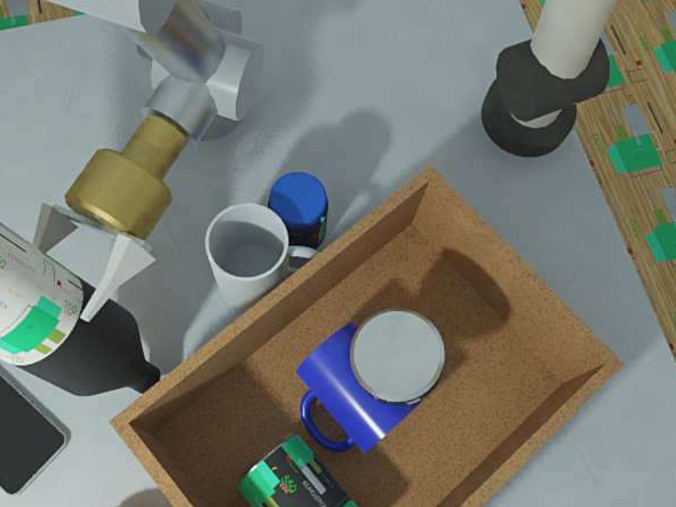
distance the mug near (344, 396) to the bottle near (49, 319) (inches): 10.7
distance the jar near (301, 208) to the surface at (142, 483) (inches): 12.3
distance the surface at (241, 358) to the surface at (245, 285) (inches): 3.7
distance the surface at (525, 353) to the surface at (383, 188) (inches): 9.5
